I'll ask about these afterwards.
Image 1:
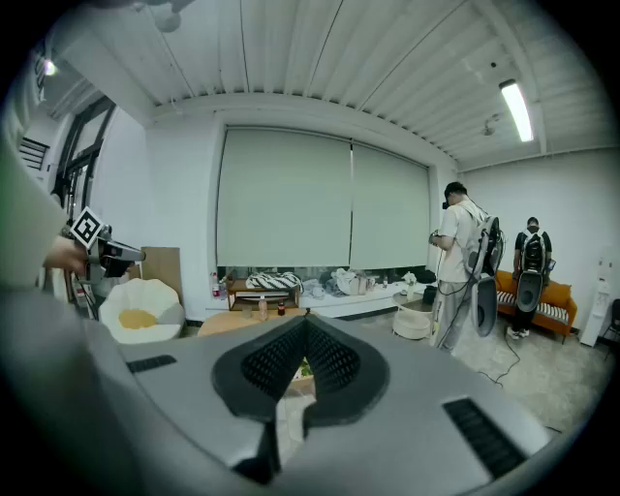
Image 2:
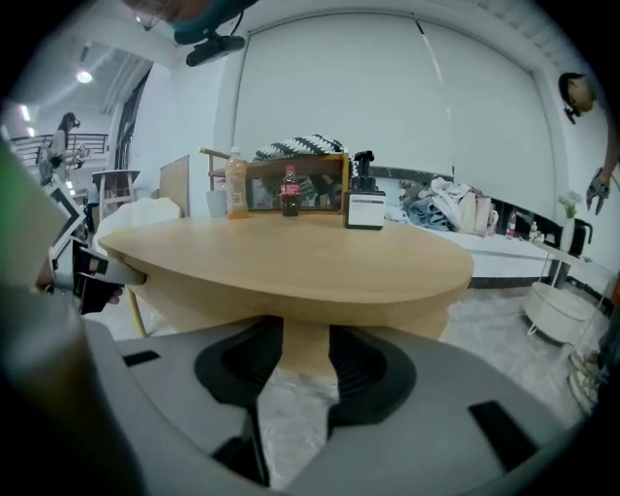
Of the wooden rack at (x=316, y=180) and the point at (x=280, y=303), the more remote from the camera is the wooden rack at (x=316, y=180).
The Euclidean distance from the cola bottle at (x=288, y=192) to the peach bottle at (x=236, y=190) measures 0.16 metres.
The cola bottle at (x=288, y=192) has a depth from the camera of 0.43 metres.
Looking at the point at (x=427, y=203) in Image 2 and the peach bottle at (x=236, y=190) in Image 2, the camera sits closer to the peach bottle at (x=236, y=190) in Image 2.
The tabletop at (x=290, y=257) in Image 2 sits 0.12 metres from the camera.
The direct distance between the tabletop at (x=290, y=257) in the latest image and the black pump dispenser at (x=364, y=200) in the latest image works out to 0.18 metres.
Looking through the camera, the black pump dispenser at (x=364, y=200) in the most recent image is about 0.23 metres away.
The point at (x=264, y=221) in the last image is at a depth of 0.34 metres.
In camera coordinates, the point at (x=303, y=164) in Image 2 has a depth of 0.56 metres.
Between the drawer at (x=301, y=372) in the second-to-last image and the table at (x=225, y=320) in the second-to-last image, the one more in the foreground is the drawer.
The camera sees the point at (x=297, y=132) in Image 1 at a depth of 1.64 metres.
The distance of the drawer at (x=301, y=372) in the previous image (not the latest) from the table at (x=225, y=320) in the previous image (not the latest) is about 0.75 metres.
